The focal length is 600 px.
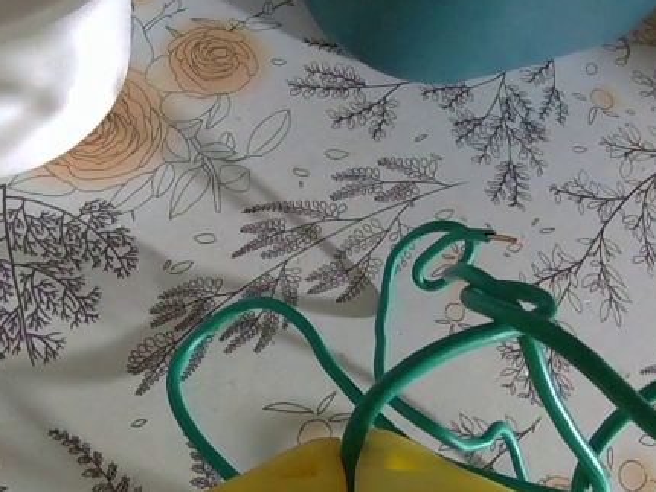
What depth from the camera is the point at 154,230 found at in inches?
6.13

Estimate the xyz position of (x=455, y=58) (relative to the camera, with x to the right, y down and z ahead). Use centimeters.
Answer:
(3.8, -5.6, 17.5)

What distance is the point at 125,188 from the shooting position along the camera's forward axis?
15.9 centimetres

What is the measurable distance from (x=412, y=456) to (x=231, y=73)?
0.136 metres

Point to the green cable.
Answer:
[514, 299]

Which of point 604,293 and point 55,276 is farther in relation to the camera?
point 604,293

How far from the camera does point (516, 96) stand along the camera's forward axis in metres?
0.204

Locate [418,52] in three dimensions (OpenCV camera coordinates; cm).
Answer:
(2.6, -5.6, 17.2)

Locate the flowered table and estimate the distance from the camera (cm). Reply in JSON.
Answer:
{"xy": [0, 341], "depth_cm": 13.7}

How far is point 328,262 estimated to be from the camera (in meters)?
0.163

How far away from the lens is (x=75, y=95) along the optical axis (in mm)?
134

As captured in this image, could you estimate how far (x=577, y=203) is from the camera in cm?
19.1

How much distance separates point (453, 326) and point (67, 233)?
0.104 meters

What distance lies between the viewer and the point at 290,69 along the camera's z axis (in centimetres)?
18.8

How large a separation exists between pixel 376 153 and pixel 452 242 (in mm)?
36

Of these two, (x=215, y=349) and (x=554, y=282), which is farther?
(x=554, y=282)

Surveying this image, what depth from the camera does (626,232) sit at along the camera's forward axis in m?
0.190

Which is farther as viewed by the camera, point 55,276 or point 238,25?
point 238,25

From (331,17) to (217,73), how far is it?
0.039m
